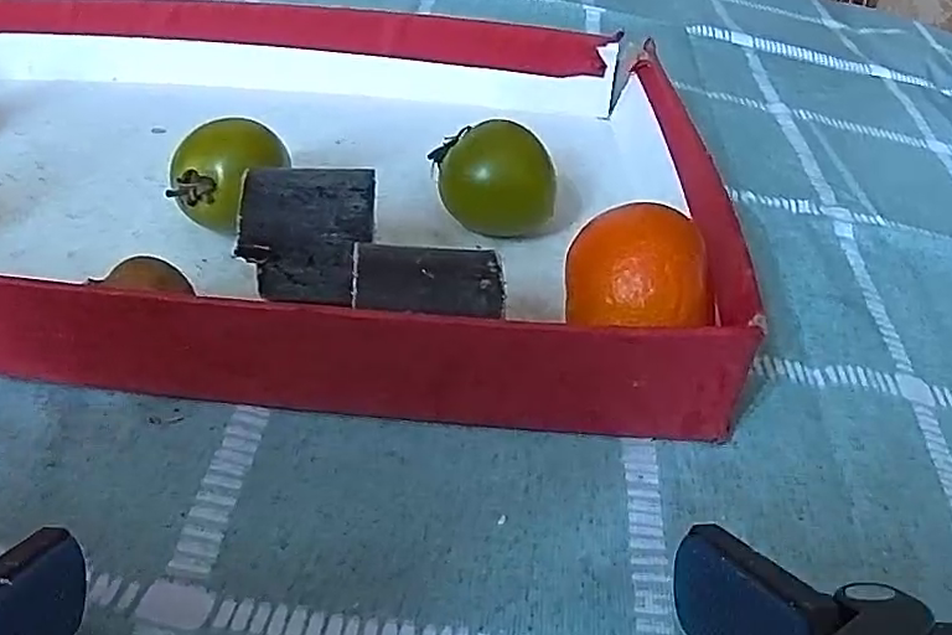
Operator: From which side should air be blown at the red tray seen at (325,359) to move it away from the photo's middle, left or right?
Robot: right
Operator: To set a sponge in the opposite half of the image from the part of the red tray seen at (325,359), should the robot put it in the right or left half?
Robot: right
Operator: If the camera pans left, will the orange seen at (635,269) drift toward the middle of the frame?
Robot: no
